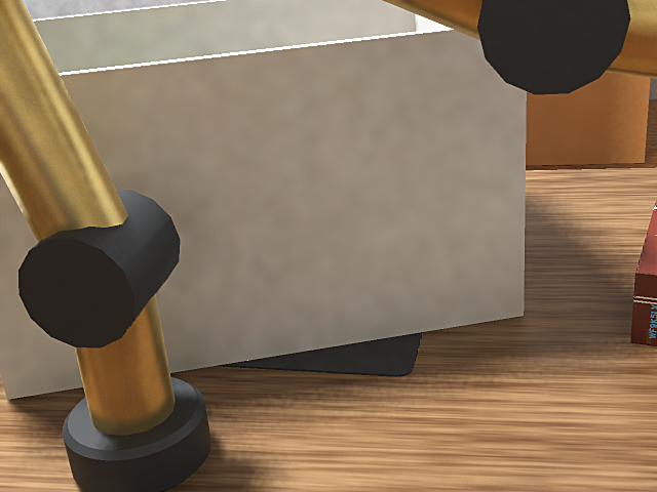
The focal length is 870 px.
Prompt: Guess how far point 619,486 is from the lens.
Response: 18.9 in.

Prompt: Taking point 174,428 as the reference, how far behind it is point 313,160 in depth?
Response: 3.0 in.

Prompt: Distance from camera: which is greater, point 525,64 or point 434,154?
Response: Point 434,154.

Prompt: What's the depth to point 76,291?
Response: 17.8 in.

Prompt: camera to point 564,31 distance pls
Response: 15.1 in.

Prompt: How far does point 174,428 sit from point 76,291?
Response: 4.1 in.

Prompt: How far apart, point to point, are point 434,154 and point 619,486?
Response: 9.6 in.

